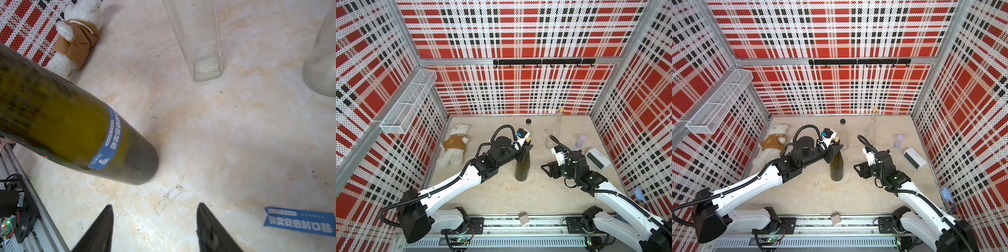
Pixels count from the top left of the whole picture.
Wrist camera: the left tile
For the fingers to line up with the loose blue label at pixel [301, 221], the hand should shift 164 mm to the right.
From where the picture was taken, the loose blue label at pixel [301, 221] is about 165 mm away.
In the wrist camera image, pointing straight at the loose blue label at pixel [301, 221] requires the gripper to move down.
